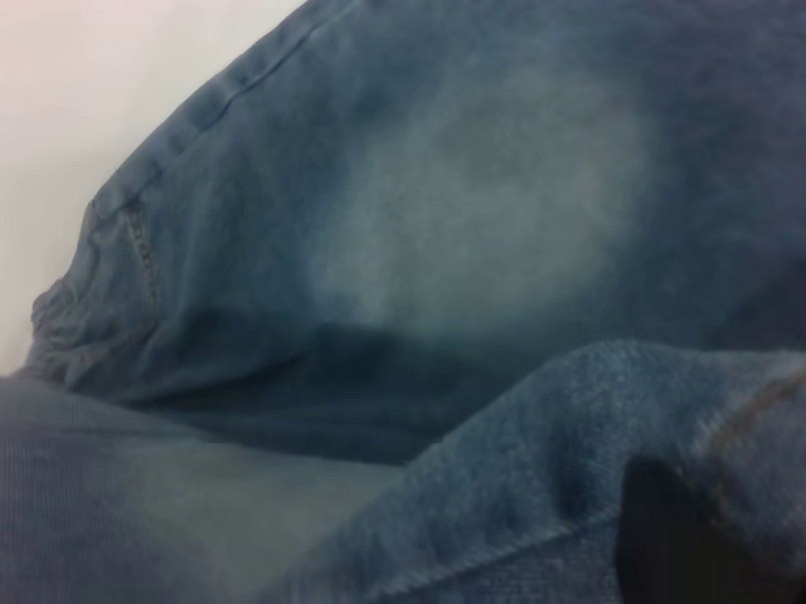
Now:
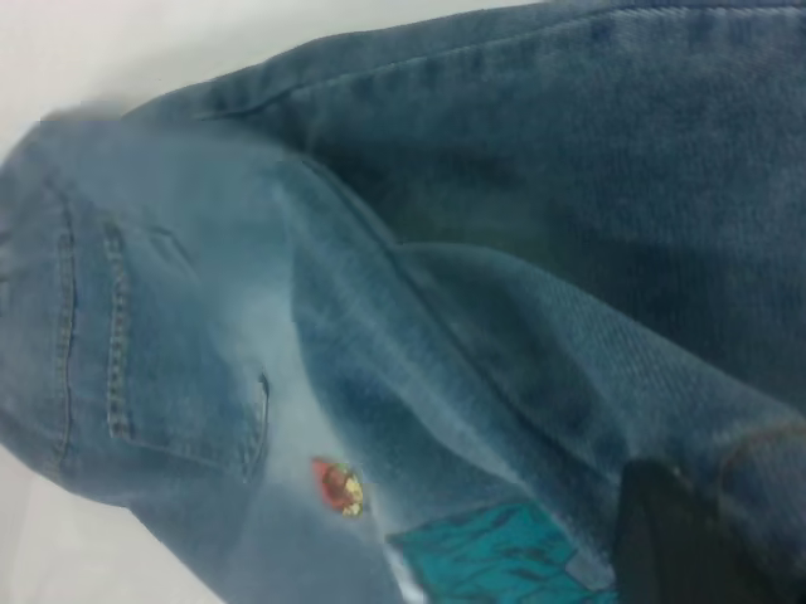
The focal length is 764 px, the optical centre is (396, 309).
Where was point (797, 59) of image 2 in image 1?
out of view
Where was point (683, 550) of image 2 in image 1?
on the gripper
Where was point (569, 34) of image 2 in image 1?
out of view
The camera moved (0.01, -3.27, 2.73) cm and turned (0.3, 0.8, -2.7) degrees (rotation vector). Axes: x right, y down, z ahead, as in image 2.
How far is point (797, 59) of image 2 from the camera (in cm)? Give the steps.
In image 1: out of view, so can't triangulate
Estimated depth ≈ 22.8 cm
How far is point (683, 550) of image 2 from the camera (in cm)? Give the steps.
In image 1: it moves with the camera, so can't triangulate
Estimated depth ≈ 9.5 cm
